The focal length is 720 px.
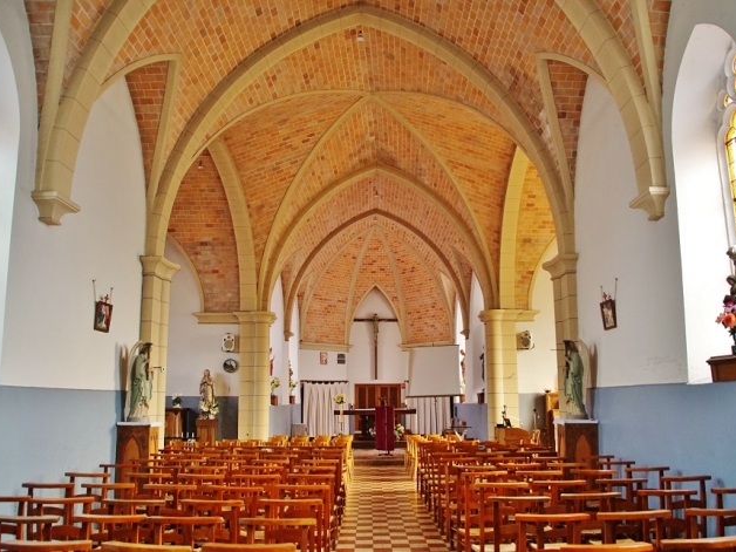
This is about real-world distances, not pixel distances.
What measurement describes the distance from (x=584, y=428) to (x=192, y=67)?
23.5 ft

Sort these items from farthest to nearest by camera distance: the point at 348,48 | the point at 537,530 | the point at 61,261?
the point at 348,48
the point at 61,261
the point at 537,530

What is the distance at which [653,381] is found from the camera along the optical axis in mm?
7667

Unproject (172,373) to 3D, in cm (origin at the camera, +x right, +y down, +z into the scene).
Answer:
(-426, 212, 1579)

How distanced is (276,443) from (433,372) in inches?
406

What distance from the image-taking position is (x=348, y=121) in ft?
47.0

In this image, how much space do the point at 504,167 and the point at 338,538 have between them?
27.9ft

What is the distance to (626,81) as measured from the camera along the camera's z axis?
302 inches

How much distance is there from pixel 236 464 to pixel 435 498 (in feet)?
8.35

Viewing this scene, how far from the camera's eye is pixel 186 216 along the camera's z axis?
591 inches

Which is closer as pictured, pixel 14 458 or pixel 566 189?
pixel 14 458

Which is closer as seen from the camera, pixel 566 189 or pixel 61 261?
pixel 61 261

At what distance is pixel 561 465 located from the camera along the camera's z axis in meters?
7.07

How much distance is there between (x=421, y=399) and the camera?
23205 millimetres

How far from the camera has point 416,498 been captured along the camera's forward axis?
10783 millimetres

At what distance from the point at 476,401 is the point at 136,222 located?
11.9 metres

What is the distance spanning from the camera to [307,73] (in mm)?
11954

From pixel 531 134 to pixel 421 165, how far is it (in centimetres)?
494

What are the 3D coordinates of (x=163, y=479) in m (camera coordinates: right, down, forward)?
(-1.95, 1.94, 6.90)

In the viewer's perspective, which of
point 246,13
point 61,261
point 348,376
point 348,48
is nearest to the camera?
point 61,261

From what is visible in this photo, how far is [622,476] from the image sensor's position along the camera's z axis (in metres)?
8.48

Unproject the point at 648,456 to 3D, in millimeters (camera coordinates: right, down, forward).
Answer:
(3006, 1933, 7702)

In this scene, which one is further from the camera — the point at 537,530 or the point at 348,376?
the point at 348,376
